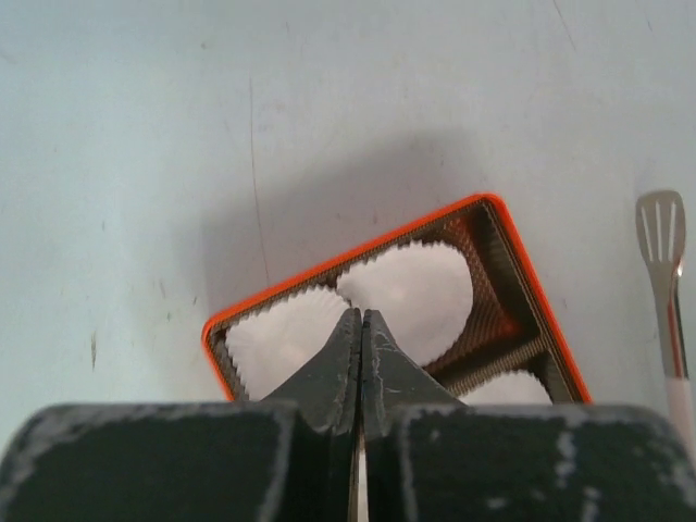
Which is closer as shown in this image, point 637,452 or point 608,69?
point 637,452

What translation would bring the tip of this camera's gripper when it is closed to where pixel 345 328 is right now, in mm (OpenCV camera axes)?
(-5, -1, -29)

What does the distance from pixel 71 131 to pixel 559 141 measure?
34.4cm

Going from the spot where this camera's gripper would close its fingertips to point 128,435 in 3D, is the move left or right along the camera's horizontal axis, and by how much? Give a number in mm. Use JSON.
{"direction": "left", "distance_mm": 20}

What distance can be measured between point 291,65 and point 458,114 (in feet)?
0.410

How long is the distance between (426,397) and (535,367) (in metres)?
0.273

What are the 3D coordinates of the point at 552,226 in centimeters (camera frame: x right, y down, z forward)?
(15.8, -2.6, 35.4)

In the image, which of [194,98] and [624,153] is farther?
[624,153]

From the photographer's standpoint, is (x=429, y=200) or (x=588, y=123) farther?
(x=588, y=123)

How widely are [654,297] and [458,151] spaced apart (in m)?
0.202

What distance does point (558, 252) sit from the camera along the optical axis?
1.159ft

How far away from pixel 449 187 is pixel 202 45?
0.641 feet

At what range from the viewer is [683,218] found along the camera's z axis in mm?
372

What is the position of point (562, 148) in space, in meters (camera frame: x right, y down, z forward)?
(0.168, -0.088, 0.357)

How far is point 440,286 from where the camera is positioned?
31.4cm

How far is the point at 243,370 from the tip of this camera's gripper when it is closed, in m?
0.176

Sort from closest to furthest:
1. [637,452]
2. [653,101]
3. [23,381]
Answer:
[637,452]
[23,381]
[653,101]

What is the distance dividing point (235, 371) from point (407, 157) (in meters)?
0.188

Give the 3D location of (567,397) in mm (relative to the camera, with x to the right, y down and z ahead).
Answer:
(152, 95, 317)

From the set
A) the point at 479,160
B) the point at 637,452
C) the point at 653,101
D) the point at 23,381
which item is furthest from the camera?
the point at 653,101

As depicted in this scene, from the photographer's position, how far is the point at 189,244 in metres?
0.309

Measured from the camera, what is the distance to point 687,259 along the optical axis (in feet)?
1.225

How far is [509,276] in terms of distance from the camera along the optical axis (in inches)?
12.68

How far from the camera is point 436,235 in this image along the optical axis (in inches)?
12.76

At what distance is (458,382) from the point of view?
314mm

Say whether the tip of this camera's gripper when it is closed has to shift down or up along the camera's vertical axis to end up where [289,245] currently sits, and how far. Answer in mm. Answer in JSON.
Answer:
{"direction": "up", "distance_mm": 29}

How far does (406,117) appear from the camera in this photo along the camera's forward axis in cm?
33.7
